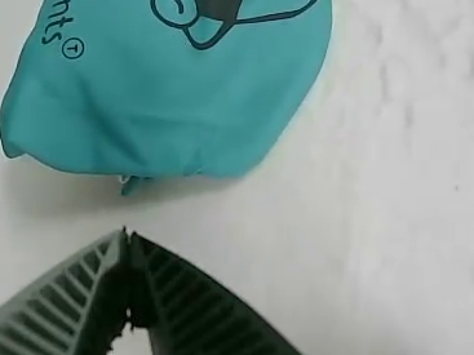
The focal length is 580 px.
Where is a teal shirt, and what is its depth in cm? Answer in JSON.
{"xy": [175, 74], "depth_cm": 29.4}
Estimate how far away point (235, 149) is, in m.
0.296
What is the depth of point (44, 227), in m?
0.371
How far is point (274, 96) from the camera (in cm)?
29.2
